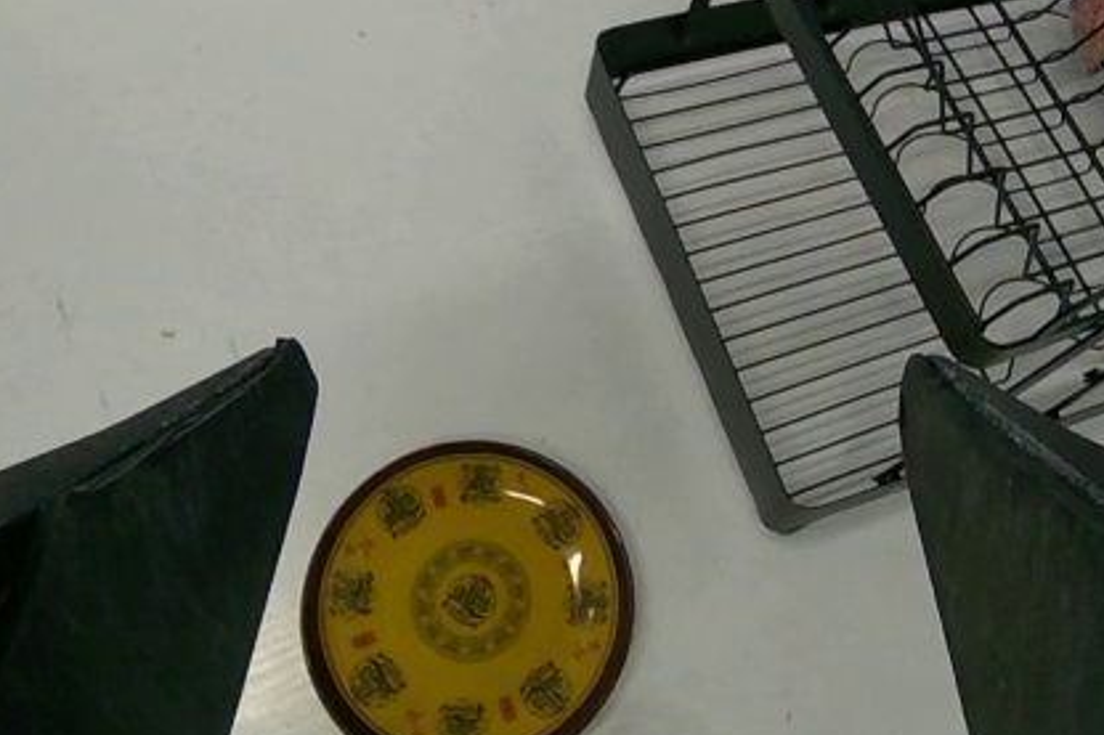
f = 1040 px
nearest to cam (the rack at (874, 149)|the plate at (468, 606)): the rack
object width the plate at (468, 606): 5.9 inches
